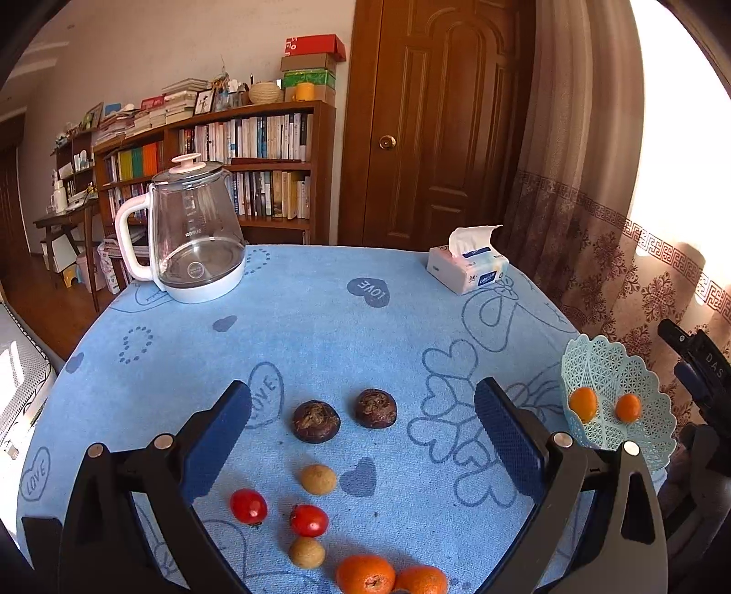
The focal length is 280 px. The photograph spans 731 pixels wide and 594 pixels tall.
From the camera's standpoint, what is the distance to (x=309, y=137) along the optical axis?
3.301ft

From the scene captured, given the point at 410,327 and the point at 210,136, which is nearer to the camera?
the point at 410,327

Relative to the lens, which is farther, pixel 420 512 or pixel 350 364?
pixel 350 364

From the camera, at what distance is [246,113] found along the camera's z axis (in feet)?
2.980

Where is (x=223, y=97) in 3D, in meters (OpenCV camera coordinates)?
(-0.630, -0.919, 0.902)

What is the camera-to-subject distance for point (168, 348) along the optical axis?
0.915 ft

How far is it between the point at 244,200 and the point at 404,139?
0.798 meters

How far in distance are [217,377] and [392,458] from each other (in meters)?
0.195

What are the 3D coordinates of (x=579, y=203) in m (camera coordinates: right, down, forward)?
(0.755, -0.342, 0.723)

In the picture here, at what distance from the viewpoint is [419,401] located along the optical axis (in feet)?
0.887

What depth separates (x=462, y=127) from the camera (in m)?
1.040

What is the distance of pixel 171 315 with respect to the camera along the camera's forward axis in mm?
327

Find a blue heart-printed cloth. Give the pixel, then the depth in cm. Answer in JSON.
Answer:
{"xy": [320, 329], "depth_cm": 34.5}

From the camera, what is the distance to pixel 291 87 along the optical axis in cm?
89.0

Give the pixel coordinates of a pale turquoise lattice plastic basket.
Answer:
(639, 379)

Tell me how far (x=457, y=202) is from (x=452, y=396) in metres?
1.167

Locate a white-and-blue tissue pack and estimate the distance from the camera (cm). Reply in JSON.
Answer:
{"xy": [468, 270], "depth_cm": 41.8}

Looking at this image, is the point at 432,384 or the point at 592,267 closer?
the point at 432,384

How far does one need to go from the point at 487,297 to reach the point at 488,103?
1088 millimetres

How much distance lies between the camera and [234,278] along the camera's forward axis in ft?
1.279
